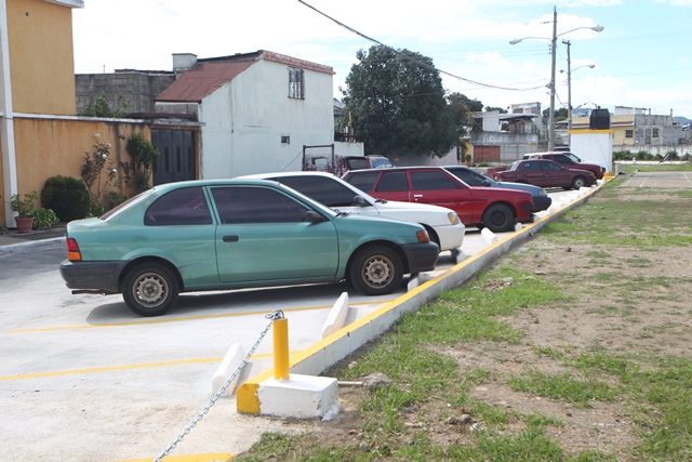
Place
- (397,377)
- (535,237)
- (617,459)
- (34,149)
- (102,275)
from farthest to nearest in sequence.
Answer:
(34,149) > (535,237) > (102,275) > (397,377) > (617,459)

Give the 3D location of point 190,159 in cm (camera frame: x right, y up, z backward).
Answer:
(-585, 269, -2642)

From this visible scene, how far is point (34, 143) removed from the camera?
58.9ft

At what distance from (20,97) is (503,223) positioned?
12615mm

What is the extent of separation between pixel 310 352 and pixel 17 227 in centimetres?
1384

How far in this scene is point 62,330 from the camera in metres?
7.71

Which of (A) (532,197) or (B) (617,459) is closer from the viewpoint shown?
(B) (617,459)

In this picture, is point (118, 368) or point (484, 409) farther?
point (118, 368)

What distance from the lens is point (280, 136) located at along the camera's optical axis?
106ft

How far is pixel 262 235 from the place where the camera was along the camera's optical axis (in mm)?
8328

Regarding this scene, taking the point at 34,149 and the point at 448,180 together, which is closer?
the point at 448,180

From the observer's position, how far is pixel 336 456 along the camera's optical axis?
4051 mm

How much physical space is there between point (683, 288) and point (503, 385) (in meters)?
4.60

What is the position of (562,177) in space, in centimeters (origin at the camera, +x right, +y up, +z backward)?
(955, 233, -3086)

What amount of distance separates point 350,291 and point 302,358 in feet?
13.1

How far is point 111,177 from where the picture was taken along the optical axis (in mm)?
20516

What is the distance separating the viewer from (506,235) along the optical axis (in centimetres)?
1454

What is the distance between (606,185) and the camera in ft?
111

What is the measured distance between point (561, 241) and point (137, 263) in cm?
839

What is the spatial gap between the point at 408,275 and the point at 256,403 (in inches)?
220

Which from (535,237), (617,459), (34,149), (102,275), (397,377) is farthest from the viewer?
(34,149)

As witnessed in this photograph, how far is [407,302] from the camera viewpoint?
7359 mm

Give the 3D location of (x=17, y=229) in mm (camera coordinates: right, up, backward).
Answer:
(-7943, 26, -16953)
